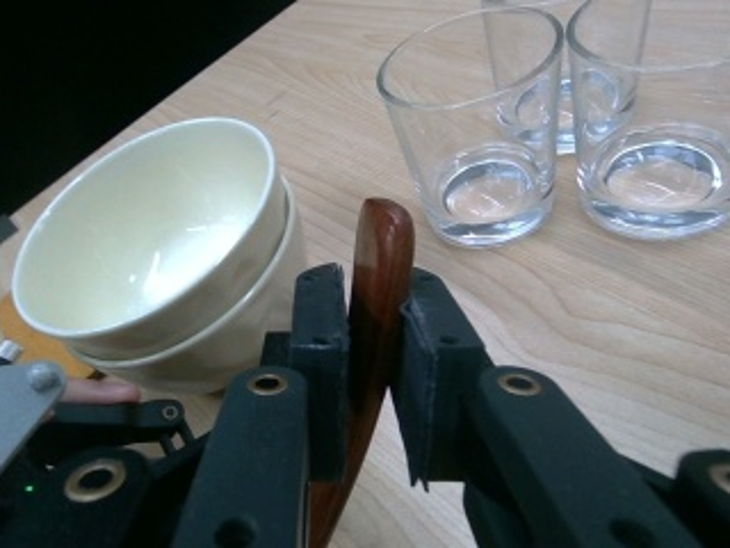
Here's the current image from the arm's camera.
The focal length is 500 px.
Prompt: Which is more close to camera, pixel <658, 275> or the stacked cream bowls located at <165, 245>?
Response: pixel <658, 275>

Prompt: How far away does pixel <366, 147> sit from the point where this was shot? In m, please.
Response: 0.331 metres

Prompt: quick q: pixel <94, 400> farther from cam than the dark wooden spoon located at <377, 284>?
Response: yes

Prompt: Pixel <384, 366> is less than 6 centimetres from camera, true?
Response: no

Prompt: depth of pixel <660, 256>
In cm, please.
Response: 21.6 centimetres

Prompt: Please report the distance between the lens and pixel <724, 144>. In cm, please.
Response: 18.3 centimetres

